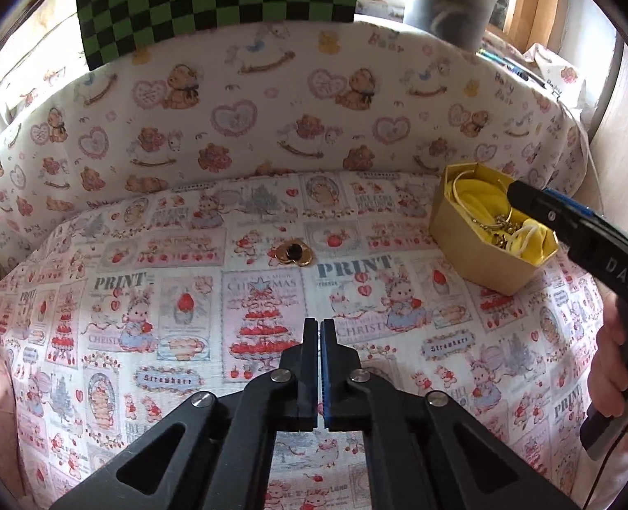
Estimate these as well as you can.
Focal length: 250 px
Q1. Depth to the spot at pixel x=395, y=380, please.
A1. 12.7 centimeters.

Q2. Depth to the spot at pixel x=218, y=318, please.
A2. 14.2 centimeters.

Q3. Depth to the spot at pixel x=391, y=139, please.
A3. 20.4 centimeters.

Q4. Depth to the spot at pixel x=509, y=158, please.
A4. 22.7 centimeters.

Q5. Depth to the spot at pixel x=261, y=152, please.
A5. 20.1 centimeters.

Q6. Depth to the spot at pixel x=267, y=77, please.
A6. 14.5 centimeters.

Q7. how far away is the spot at pixel x=129, y=101 from the camera in this shot
A7. 12.5 centimeters.

